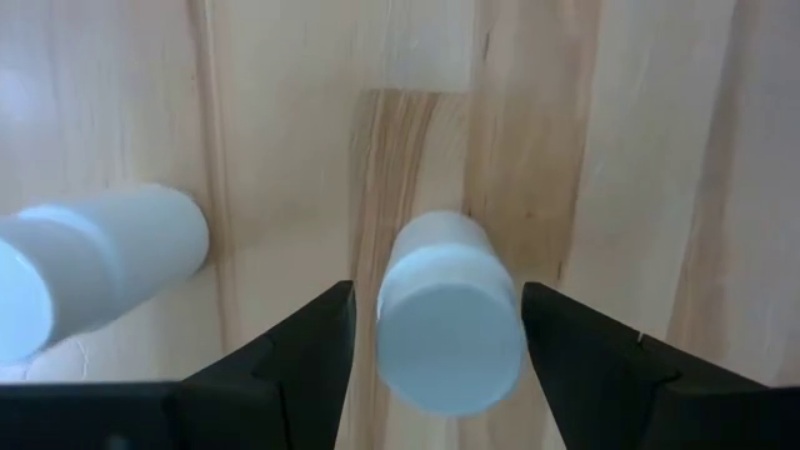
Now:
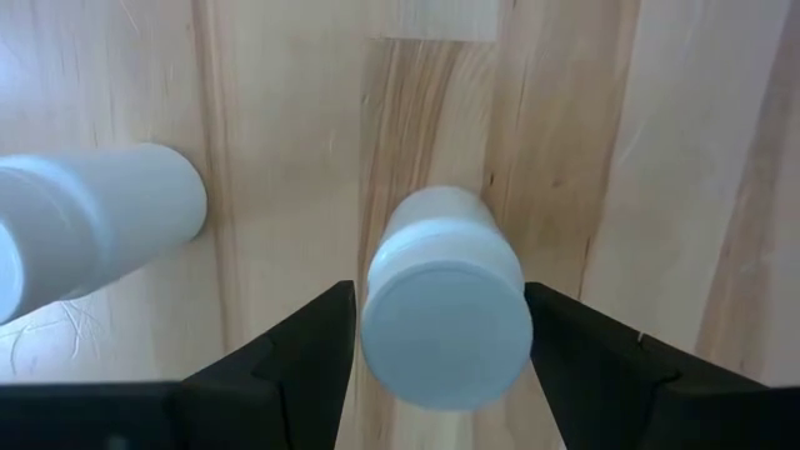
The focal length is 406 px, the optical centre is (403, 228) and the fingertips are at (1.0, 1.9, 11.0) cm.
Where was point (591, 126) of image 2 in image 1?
[558, 164]
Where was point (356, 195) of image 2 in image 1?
[346, 226]
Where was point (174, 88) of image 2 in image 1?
[179, 133]
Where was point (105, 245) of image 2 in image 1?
[120, 281]
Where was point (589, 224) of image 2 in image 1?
[560, 250]
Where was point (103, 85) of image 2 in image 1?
[113, 131]
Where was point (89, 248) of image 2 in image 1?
[106, 284]
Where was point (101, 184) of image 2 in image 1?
[114, 225]
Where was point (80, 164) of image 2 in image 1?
[95, 208]
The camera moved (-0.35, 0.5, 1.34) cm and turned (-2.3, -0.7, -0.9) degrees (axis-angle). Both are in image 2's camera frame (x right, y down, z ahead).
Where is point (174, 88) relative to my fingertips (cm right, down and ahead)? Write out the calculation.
In image 1: (179, 133)
Lens distortion: small
Corrected for the turn = (179, 133) rotated by (2.3, 0.7, 0.9) degrees = (185, 113)
Disparity in y = 113 - 88 = 25 px
Pixels from centre = 113 - 228 = -115 px
Depth = (focal length * move down - pixels from centre * move ahead) / disparity = (406 * 0.5 - (-115) * 1.34) / 25 = (203 - (-154.1)) / 25 = 357.1 / 25 = 14.3 cm
Right of the camera: about -8.2 cm
Down from the camera: about -5.0 cm
Offset = (right, down, depth) - fingertips = (-8.2, -5.0, 14.3) - (1.0, 1.9, 11.0) = (-9.2, -6.9, 3.3) cm
Between the fingers? no
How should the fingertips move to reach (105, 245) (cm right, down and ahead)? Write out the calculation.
In image 1: (120, 281)
Lens distortion: small
Corrected for the turn = (120, 281) rotated by (2.3, 0.7, 0.9) degrees = (128, 260)
Disparity in x = 128 - 105 = 23 px
Pixels from centre = 128 - 403 = -275 px
Depth = (focal length * move right - pixels from centre * move ahead) / disparity = (406 * (-0.35) - (-275) * 1.34) / 23 = (-142.1 - (-368.5)) / 23 = 226.4 / 23 = 9.8 cm
Right of the camera = (x - centre x) * depth / focal length = (105 - 403) * 9.8 / 406 = -7.2 cm
Down from the camera = (y - centre y) * depth / focal length = (245 - 228) * 9.8 / 406 = 0.4 cm
Offset = (right, down, depth) - fingertips = (-7.2, 0.4, 9.8) - (1.0, 1.9, 11.0) = (-8.2, -1.5, -1.2) cm
Between the fingers? no
